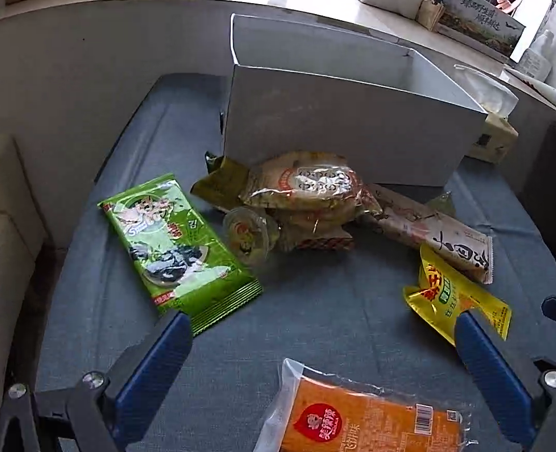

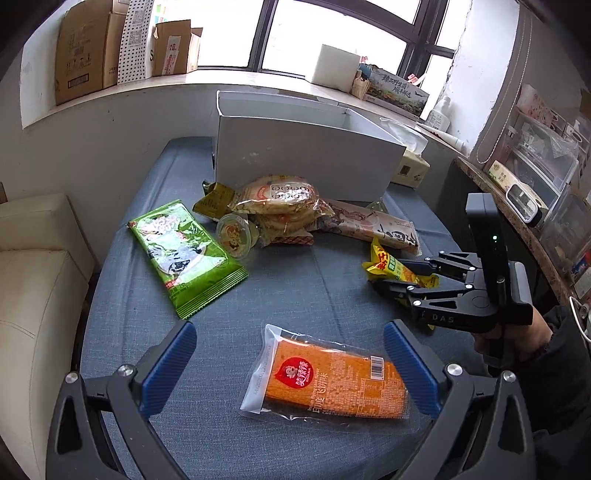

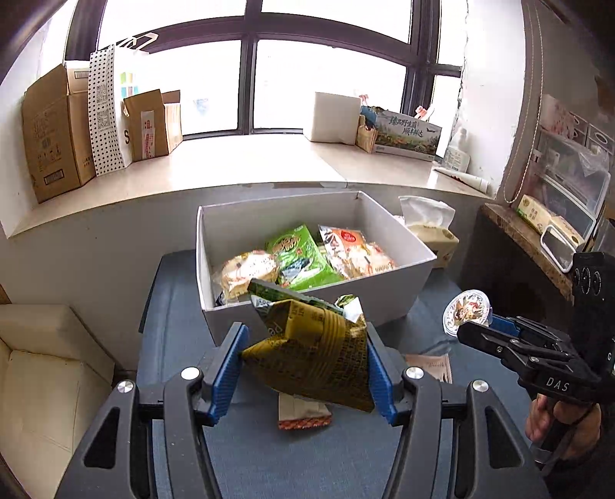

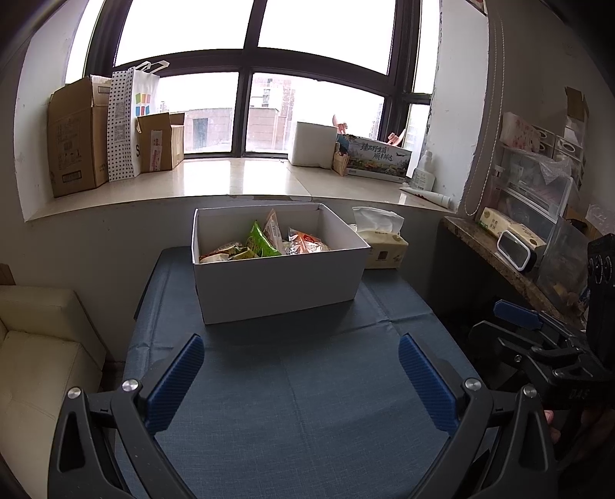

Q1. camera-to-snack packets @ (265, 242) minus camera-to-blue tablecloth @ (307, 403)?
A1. 146 mm.

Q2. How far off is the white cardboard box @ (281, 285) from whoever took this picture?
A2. 364 mm.

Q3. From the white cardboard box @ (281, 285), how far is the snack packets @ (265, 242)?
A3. 96 mm.

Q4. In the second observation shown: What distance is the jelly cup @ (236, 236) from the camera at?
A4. 222 mm.

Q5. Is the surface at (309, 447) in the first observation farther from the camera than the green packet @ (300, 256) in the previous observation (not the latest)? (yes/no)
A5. No.

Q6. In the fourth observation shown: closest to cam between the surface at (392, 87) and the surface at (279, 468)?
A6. The surface at (279, 468).

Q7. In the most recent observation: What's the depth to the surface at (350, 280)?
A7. 423 mm.

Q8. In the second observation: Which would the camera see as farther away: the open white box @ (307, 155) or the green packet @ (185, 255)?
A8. The open white box.

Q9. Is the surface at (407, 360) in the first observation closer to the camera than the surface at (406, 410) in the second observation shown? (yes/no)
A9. No.

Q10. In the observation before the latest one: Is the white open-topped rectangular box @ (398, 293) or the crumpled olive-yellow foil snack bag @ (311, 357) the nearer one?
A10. The crumpled olive-yellow foil snack bag.

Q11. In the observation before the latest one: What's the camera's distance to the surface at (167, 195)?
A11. 354 mm.

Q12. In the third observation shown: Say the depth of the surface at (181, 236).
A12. 412 mm.

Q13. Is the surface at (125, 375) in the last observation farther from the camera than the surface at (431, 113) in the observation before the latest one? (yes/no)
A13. No.

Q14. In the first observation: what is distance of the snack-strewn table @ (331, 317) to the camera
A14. 235 mm.

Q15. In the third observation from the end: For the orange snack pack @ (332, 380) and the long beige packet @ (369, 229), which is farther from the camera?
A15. The long beige packet.

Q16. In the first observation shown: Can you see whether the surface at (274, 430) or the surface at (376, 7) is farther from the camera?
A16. The surface at (376, 7).

